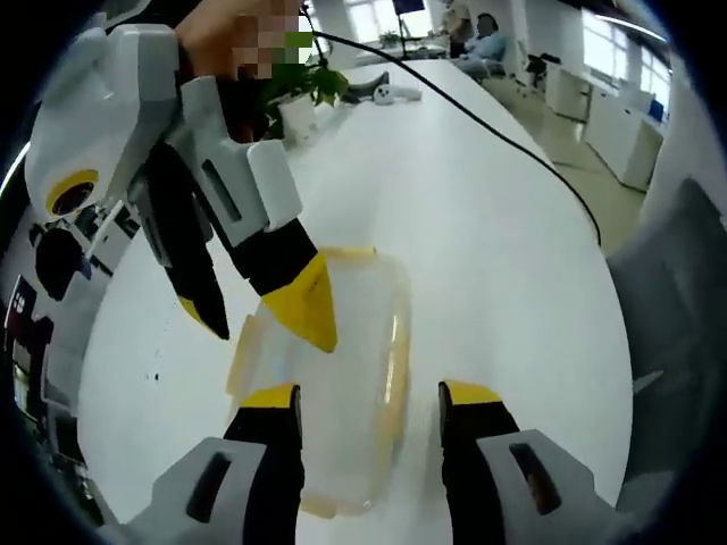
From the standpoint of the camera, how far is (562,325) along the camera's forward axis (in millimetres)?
171

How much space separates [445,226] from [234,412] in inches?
12.12

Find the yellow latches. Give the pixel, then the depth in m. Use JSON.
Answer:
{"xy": [244, 351], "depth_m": 0.225}

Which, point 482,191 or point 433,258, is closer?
point 433,258

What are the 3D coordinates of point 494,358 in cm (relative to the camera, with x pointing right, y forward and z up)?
(10.6, 17.5, -7.3)

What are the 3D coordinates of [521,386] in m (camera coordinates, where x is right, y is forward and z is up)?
(0.127, 0.155, -0.095)

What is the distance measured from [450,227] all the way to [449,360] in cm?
14.9

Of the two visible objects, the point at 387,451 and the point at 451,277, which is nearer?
the point at 387,451

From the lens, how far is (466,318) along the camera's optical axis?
0.201m

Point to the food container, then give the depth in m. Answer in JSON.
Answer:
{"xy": [329, 376], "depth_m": 0.197}

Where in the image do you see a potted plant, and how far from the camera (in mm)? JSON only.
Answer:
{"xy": [298, 85], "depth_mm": 402}

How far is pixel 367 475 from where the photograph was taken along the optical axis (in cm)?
14.1

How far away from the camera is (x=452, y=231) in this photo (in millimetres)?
258

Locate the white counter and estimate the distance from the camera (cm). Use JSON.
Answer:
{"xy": [477, 215], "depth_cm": 26.4}

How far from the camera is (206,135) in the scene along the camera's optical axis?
5.9 centimetres

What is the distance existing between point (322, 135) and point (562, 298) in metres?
0.553

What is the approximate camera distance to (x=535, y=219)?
24.3 centimetres

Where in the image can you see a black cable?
[493,130]

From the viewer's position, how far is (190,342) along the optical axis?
24.5cm

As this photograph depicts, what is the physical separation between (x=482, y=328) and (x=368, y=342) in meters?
0.102

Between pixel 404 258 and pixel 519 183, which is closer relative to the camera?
pixel 404 258

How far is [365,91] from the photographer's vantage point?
572 millimetres
